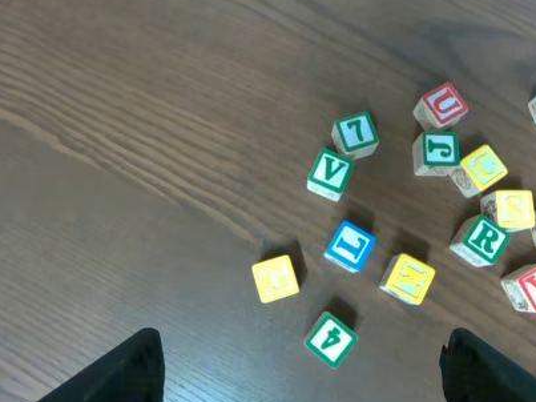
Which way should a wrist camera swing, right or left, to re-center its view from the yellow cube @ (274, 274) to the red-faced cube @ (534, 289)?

right

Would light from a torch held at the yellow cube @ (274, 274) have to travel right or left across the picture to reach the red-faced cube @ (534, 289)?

right

